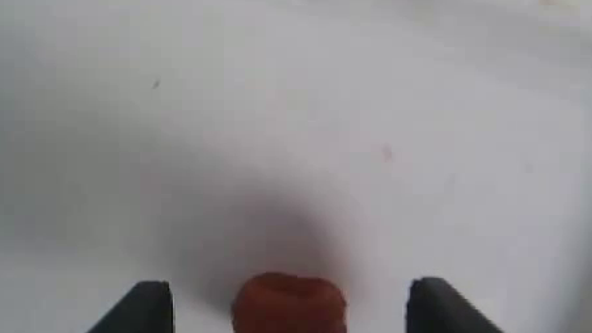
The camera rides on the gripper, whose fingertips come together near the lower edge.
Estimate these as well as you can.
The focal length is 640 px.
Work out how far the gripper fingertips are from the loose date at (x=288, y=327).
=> About 0.006m.
